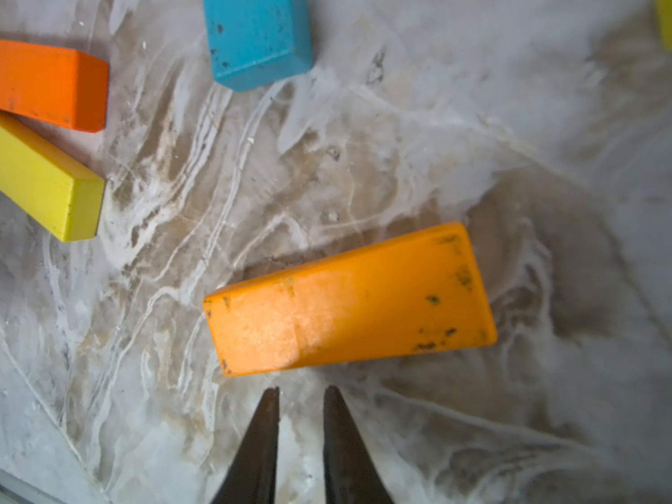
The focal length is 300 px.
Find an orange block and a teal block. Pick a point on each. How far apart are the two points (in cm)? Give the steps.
Orange block: pixel (46, 84), depth ≈ 12.6 cm
Teal block: pixel (256, 5), depth ≈ 8.5 cm
Gap across the image ≈ 9.4 cm
Depth gap = 12.6 - 8.5 = 4.1 cm
Straight-line distance = √(gap across the image² + depth gap²) = √(9.4² + 4.1²) = 10.3 cm
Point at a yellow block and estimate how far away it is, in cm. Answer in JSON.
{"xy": [43, 179], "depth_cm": 13.4}
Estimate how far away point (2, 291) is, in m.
0.190
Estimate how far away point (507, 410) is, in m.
0.086
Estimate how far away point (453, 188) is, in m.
0.084
